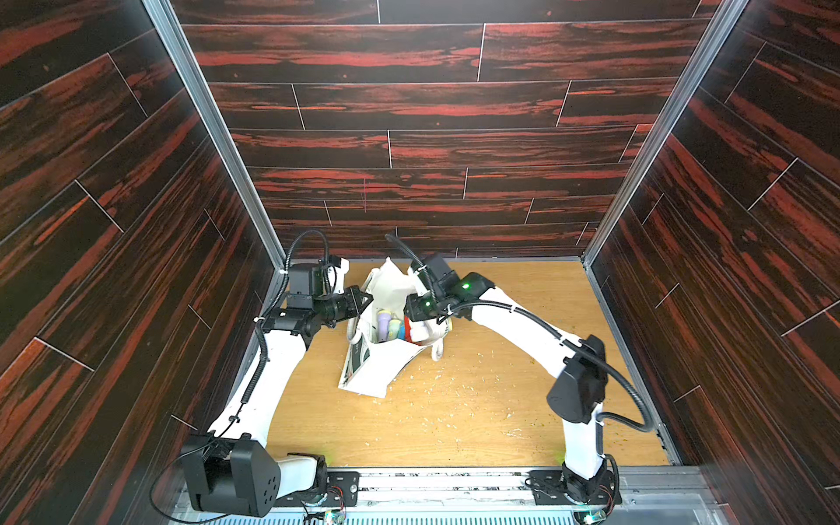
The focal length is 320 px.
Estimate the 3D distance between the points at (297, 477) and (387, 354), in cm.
28.2
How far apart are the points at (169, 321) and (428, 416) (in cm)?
65.8
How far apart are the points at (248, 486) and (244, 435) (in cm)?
6.0
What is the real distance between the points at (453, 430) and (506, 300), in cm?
43.9
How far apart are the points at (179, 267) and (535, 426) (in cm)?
96.1
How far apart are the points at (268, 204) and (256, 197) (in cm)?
4.0
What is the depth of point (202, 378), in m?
0.825
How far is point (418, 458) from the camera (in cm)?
80.1
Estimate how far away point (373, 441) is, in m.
0.821
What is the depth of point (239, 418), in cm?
42.4
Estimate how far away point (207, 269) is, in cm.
84.0
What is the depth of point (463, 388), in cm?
90.4
